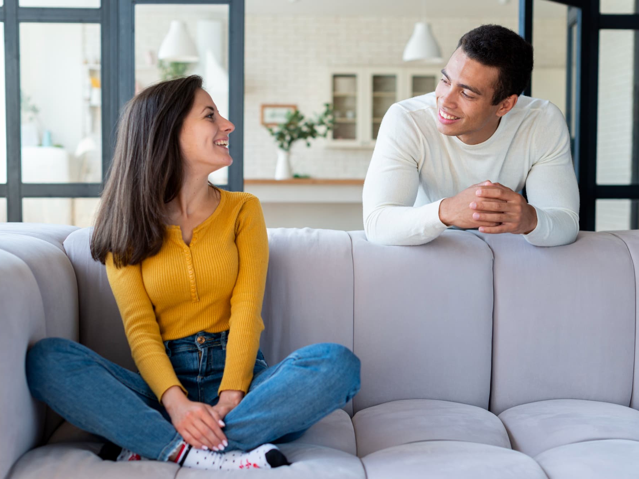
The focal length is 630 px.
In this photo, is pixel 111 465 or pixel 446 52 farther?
pixel 446 52

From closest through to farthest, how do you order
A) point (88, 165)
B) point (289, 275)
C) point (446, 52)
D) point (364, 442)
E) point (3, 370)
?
point (3, 370) < point (364, 442) < point (289, 275) < point (88, 165) < point (446, 52)

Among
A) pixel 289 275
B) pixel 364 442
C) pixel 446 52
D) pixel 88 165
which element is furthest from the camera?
pixel 446 52

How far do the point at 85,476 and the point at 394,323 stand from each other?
81 cm

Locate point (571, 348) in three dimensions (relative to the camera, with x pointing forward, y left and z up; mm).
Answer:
(1659, -665, -288)

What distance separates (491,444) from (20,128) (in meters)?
2.16

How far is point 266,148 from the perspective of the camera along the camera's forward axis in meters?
7.53

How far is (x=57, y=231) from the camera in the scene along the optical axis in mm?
1732

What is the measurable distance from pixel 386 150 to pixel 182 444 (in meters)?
0.95

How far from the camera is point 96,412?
123cm

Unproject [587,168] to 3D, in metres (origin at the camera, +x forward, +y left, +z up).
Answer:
(2.68, -1.14, 0.30)

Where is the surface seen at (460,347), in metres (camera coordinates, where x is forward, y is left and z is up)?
(1.65, -0.37, -0.28)

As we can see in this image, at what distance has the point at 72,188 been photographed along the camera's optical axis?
257cm

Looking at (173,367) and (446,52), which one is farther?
(446,52)

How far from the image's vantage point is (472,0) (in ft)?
21.8

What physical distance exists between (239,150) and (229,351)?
51.6 inches

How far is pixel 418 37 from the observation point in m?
5.41

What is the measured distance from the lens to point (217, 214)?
1.54m

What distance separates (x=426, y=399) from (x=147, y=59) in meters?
3.61

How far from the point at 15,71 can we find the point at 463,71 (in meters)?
1.79

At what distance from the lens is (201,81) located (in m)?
1.58

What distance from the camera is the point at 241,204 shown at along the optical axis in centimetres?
158

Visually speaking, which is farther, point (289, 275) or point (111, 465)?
point (289, 275)
